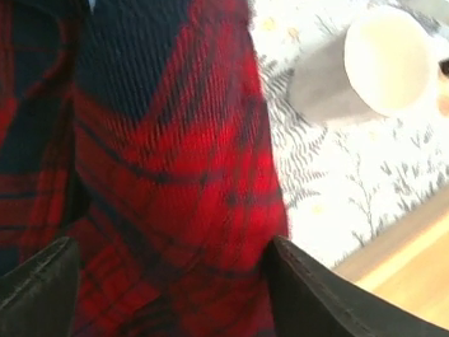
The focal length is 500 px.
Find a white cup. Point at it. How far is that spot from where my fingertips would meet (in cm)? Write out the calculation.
Where the fingertips would meet: pixel (172, 249), depth ~ 14.9 cm
White cup: pixel (378, 70), depth ~ 37.7 cm
Forward = object depth - fingertip depth = 37.7 - 14.9 = 22.8 cm
Right of the fingertips ~ 15.4 cm
Down from the fingertips ~ -10.6 cm
Total distance = sqrt(forward**2 + right**2 + down**2) = sqrt(22.8**2 + 15.4**2 + (-10.6)**2) = 29.5 cm
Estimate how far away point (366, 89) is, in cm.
37.0
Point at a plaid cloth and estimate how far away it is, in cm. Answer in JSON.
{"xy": [135, 96], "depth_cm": 11.8}
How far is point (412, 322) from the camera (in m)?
0.084
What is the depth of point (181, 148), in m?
0.122
